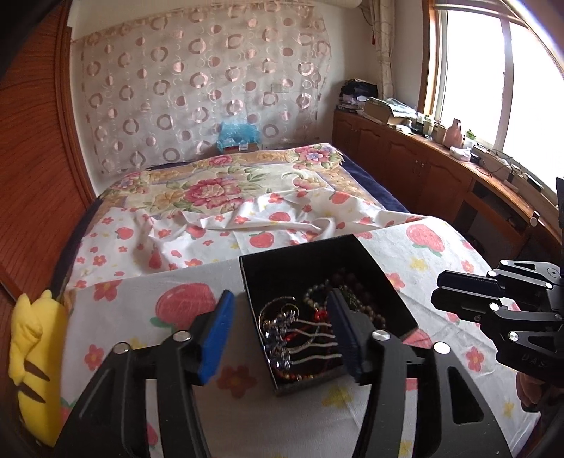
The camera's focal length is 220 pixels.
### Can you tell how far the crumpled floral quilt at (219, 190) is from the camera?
about 969 mm

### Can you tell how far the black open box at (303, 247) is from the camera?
about 220 mm

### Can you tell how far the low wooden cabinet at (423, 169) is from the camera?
about 1166 mm

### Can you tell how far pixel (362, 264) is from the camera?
about 217 mm

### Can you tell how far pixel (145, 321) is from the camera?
about 201 mm

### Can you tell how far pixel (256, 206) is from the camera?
about 841 mm

